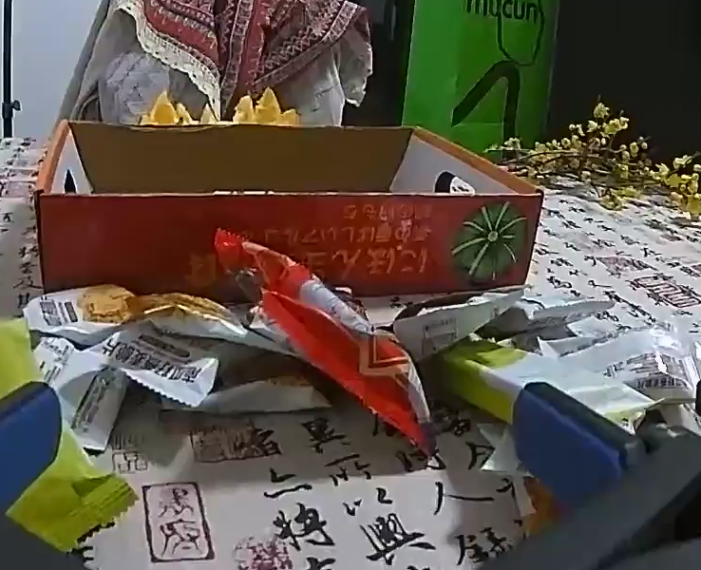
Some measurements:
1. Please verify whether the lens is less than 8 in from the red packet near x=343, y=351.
no
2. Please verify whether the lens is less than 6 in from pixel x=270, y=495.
no
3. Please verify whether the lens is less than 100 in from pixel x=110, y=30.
yes
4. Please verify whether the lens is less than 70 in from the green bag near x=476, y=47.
yes
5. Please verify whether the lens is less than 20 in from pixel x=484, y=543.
yes
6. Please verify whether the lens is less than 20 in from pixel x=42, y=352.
yes
